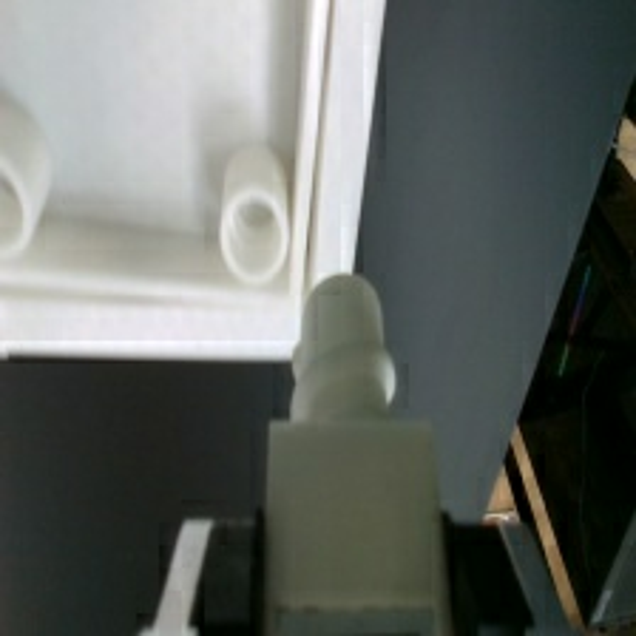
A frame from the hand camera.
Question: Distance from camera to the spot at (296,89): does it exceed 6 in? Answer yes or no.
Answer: yes

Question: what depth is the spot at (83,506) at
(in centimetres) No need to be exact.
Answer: 31 cm from the camera.

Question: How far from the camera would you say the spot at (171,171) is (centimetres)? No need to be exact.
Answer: Its depth is about 23 cm.

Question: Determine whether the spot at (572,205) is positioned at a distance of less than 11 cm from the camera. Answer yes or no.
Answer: no

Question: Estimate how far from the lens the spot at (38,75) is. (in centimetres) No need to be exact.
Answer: The camera is 20 cm from the spot at (38,75).

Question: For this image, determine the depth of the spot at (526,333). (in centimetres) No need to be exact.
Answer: I'd estimate 30 cm.

